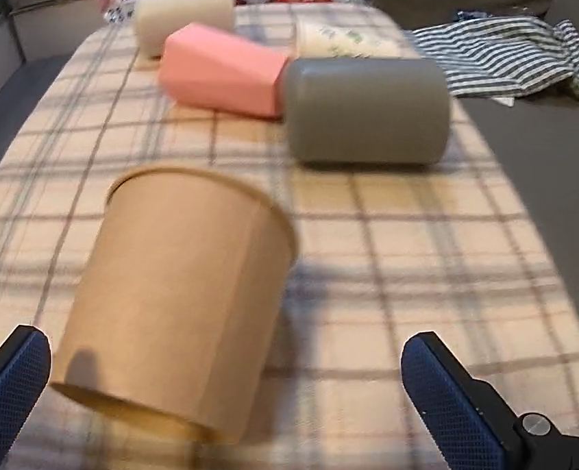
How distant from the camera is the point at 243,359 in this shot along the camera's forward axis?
0.137 metres

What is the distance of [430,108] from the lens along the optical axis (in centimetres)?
23.6

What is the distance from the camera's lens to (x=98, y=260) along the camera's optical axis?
13.8cm

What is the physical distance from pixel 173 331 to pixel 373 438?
102mm

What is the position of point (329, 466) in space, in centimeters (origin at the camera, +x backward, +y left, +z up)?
(-15.7, -1.9, -9.6)

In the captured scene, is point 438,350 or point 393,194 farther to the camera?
point 393,194

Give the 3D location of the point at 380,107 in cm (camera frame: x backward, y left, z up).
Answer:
(-23.8, -5.5, 7.4)

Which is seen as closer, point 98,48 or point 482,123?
point 98,48

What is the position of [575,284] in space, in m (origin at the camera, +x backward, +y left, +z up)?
(-0.461, -0.378, -0.070)

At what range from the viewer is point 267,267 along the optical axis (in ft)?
0.496

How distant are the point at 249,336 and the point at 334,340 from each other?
6.8 cm

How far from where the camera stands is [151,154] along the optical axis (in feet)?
0.950

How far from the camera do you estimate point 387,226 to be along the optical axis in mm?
245

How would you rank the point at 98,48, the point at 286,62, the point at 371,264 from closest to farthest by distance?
the point at 371,264, the point at 286,62, the point at 98,48

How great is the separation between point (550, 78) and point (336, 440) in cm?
86.4

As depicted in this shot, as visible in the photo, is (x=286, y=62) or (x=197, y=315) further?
(x=286, y=62)

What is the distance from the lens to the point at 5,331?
0.189 metres

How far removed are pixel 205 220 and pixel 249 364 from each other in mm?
52

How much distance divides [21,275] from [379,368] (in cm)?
20.5

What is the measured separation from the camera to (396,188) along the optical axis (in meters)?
0.267

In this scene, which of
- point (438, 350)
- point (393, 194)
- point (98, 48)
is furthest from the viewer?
point (98, 48)

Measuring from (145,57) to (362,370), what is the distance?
0.380 metres

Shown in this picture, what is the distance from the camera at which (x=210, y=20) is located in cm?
36.2
